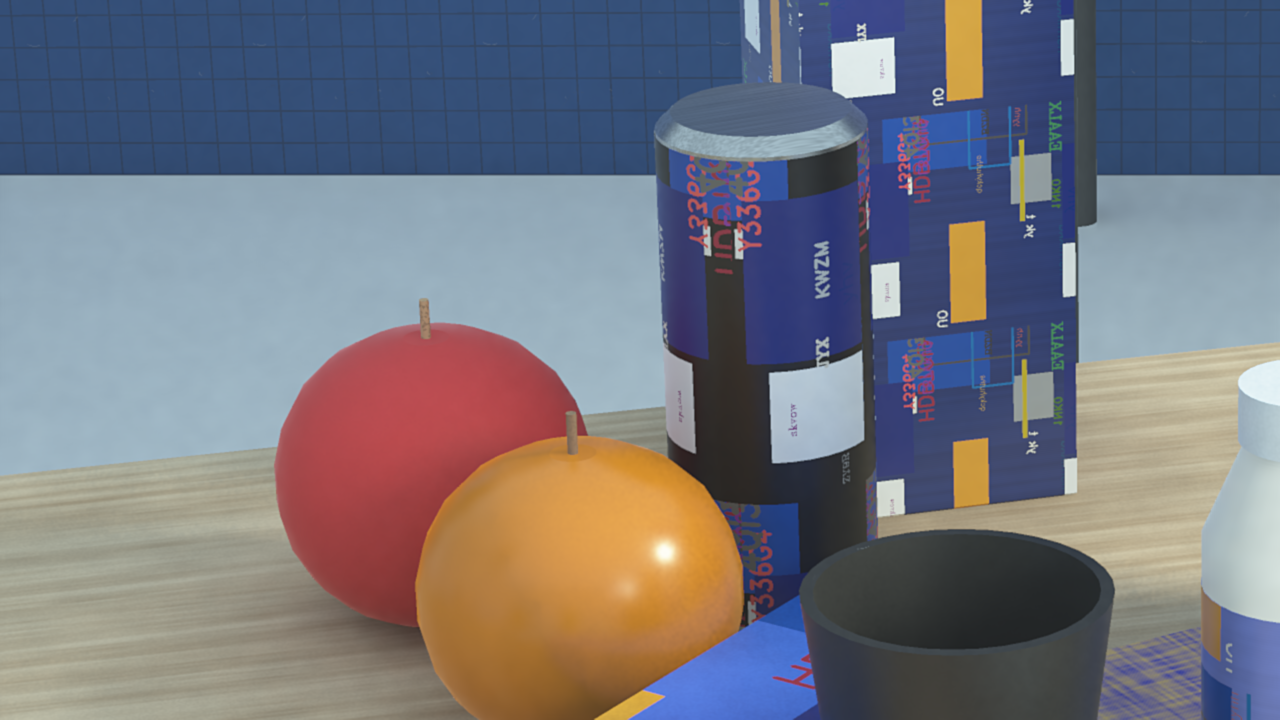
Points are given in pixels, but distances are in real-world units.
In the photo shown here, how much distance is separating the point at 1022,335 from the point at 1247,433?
0.769 ft

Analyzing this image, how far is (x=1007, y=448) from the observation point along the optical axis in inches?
47.70

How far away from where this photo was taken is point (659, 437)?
1273 millimetres

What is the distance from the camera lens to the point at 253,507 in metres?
1.24

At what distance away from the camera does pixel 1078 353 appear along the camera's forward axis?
293.7 centimetres

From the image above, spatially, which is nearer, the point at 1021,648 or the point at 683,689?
the point at 1021,648

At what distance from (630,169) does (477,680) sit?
2403 millimetres

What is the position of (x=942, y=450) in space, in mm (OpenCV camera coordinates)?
(81, 24, 1208)

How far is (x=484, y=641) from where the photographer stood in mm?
1050

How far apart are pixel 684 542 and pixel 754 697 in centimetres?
4.5

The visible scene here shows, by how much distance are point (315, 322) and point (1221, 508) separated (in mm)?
2221

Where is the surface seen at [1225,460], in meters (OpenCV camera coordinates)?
(0.162, 0.028, 1.240)

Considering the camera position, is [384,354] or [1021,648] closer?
[1021,648]

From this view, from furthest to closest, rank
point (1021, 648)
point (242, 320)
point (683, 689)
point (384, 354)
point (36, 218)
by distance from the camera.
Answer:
point (36, 218), point (242, 320), point (384, 354), point (683, 689), point (1021, 648)

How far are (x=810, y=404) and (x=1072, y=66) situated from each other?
130 mm

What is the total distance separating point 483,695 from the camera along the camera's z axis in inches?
41.67

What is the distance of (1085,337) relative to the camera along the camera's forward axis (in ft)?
10.10

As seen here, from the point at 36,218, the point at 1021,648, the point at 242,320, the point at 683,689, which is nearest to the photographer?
the point at 1021,648

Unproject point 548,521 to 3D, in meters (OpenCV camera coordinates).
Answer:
(-0.021, 0.038, 1.047)

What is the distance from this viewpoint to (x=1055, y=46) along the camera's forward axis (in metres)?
1.18

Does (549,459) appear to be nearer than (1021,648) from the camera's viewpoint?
No

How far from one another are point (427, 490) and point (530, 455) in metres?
0.05

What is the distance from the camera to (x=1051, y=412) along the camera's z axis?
121.1 centimetres
